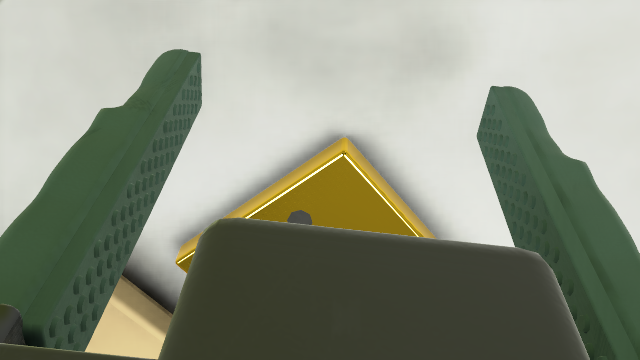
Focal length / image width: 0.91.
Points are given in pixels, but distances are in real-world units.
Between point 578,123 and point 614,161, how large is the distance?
2.3cm

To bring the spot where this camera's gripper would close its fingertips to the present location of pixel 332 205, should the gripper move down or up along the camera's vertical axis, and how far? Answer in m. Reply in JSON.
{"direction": "down", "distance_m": 0.034}

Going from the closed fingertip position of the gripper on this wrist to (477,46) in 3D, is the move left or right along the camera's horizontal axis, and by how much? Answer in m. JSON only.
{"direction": "right", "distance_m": 0.046}

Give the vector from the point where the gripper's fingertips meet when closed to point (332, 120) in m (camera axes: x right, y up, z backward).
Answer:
(-0.002, -0.003, -0.045)

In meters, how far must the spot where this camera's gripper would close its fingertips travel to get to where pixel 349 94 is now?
0.039

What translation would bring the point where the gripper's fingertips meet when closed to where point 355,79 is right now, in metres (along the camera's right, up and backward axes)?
(0.006, 0.011, -0.035)

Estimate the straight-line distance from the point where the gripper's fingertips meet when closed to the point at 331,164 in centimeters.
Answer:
4.5

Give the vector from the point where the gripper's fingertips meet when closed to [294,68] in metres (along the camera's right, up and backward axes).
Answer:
(-0.015, 0.014, -0.034)

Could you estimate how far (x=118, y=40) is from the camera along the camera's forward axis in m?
0.199

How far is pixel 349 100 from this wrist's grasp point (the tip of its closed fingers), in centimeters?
4.0

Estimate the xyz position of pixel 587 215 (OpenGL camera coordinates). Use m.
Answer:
(0.052, -0.007, -0.112)

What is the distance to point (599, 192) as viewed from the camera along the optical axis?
0.121 meters

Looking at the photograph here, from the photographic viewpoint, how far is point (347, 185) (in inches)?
8.36

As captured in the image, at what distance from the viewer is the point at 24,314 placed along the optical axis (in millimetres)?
80

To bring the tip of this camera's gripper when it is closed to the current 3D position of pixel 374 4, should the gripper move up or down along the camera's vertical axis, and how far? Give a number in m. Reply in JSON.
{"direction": "up", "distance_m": 0.032}

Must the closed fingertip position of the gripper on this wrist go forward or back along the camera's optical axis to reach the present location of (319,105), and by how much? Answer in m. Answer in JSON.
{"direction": "forward", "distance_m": 0.042}

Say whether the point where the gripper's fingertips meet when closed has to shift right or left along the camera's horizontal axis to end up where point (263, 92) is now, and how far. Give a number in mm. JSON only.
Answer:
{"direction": "left", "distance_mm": 27}

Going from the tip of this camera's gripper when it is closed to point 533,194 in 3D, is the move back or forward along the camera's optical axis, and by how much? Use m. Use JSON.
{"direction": "back", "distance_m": 0.044}

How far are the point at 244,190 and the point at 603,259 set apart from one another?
0.152 metres

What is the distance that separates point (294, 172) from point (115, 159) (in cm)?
11.2
